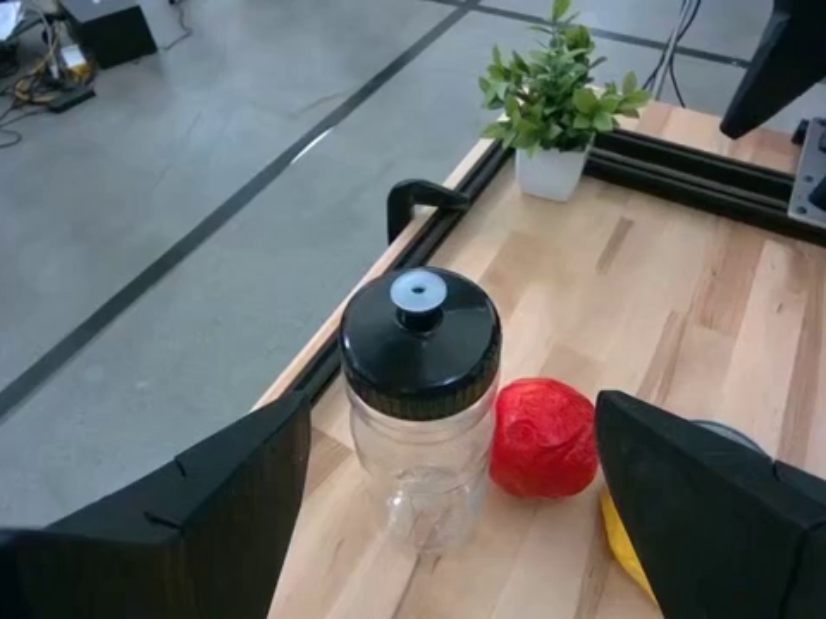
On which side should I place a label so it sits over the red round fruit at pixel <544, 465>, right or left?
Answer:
Right
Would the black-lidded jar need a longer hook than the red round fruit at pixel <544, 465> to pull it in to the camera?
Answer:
No
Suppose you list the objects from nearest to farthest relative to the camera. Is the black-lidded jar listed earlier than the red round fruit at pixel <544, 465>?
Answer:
Yes
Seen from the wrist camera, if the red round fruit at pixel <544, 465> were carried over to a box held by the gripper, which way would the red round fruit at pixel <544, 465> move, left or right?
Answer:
Left
